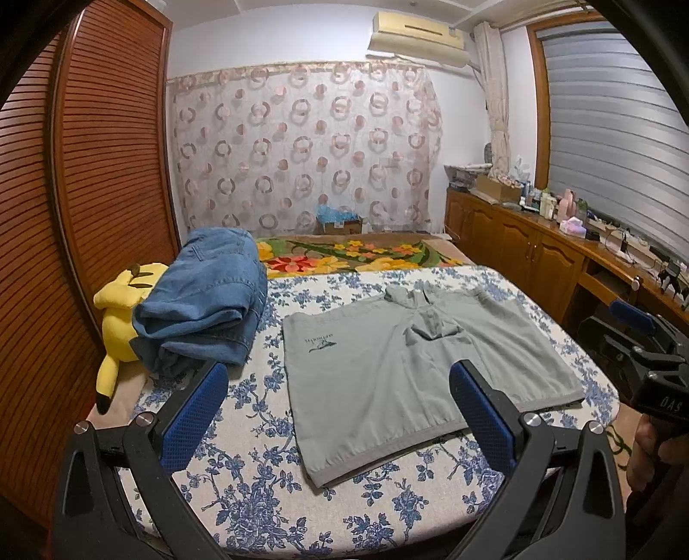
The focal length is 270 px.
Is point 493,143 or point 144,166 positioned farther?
point 493,143

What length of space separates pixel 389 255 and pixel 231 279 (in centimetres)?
94.4

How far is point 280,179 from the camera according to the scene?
169.7 centimetres

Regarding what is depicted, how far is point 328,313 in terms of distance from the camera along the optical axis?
0.37 meters

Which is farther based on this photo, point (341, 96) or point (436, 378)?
point (341, 96)

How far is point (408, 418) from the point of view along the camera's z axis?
0.707 ft

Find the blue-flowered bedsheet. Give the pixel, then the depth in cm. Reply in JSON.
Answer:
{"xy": [254, 470], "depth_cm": 17.5}

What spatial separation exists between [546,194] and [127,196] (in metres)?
2.04

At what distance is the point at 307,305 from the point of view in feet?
1.28

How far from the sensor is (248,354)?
299mm

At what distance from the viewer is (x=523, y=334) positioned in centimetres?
30.5

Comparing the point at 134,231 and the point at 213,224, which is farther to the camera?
the point at 213,224

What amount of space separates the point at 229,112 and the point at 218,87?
0.771 ft

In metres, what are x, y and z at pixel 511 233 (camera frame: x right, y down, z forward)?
(0.958, -0.313, 1.228)

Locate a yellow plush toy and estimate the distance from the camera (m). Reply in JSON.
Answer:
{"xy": [116, 315], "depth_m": 0.434}

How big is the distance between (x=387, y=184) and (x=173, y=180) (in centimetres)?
159.1

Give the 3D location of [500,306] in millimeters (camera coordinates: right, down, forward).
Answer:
(247, 25, 351)

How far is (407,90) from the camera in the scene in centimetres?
144.6

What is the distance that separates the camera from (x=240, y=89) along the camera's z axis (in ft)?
4.40
